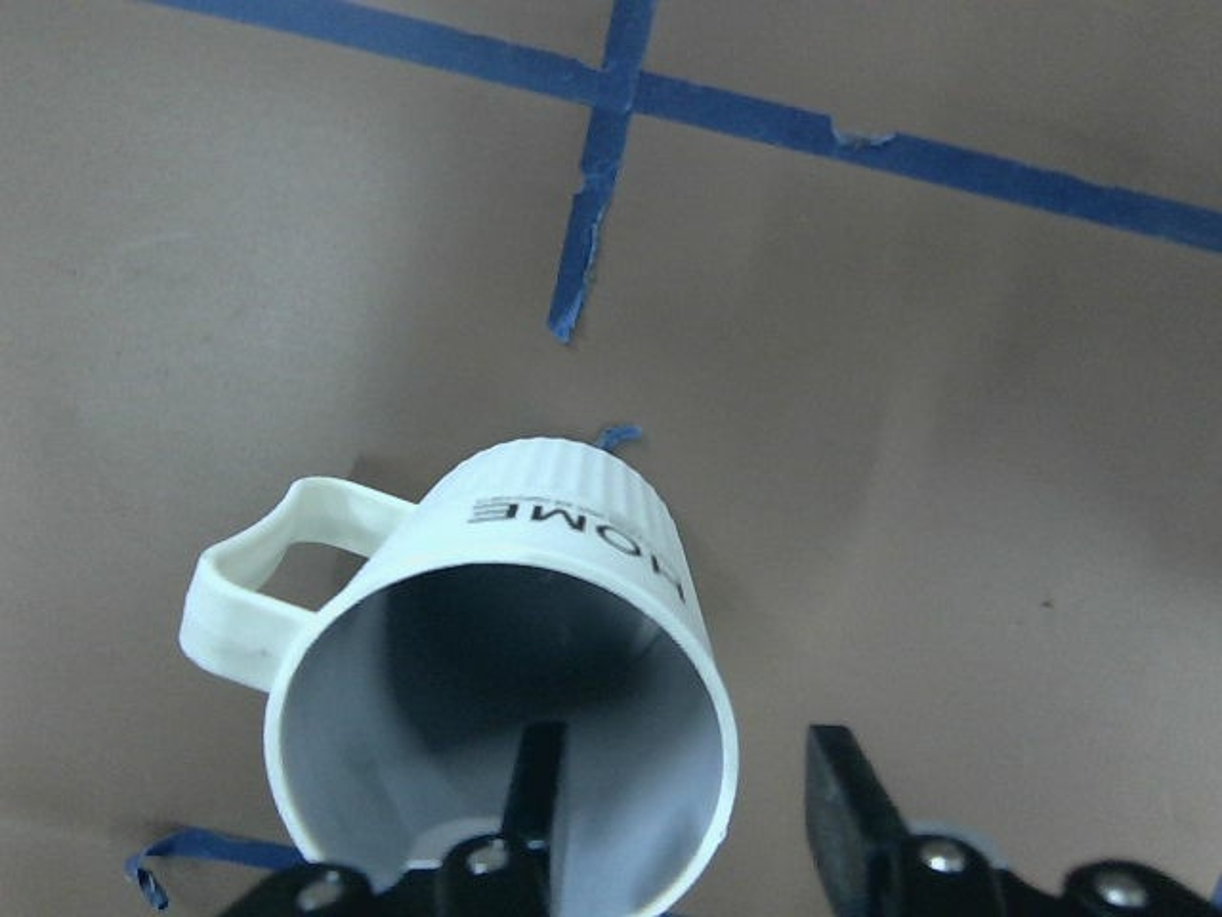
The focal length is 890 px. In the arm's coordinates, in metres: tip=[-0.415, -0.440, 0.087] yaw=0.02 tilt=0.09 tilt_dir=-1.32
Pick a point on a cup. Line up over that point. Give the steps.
Cup: pixel (527, 597)
Going straight down, the gripper lands at: (654, 597)
Gap right in the picture ~ -0.036 m
Gap up in the picture ~ 0.001 m
Picture right, in the arm's axes = (cos(yaw), sin(yaw)) = (cos(0.02), sin(0.02)) = (1.000, 0.020)
Picture up, in the arm's axes = (-sin(yaw), cos(yaw)) = (-0.020, 1.000)
Move = gap right * picture right + gap up * picture up = -0.036 * (1.000, 0.020) + 0.001 * (-0.020, 1.000) = (-0.036, 0.000) m
New position = tip + move = (-0.415, -0.440) + (-0.036, 0.000) = (-0.451, -0.440) m
Length of the move = sqrt((-0.036)**2 + 0.000**2) = 0.036 m
Lined up already (within 0.02 m)? 0.036 >= 0.02, so no
